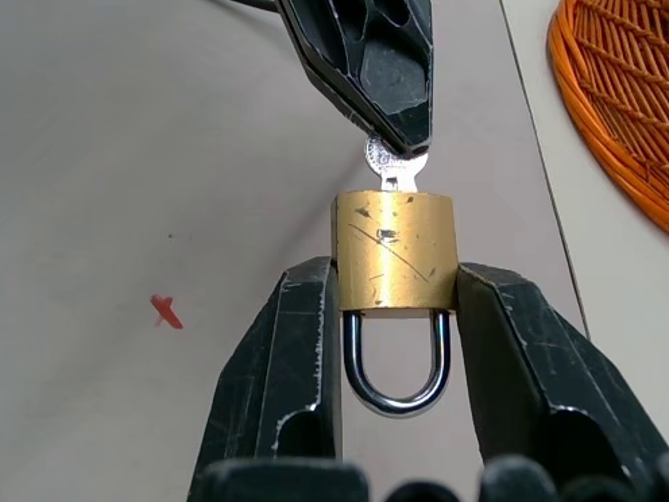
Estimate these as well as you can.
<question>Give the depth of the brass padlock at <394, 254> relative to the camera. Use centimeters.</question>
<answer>10.7</answer>
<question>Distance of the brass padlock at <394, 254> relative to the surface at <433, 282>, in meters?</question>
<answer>0.010</answer>
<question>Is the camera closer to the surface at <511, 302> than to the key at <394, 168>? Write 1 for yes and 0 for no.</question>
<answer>1</answer>
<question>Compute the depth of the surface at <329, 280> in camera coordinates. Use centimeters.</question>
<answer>9.9</answer>
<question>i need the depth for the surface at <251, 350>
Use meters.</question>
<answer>0.076</answer>
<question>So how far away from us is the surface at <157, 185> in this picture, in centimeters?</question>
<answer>22.4</answer>
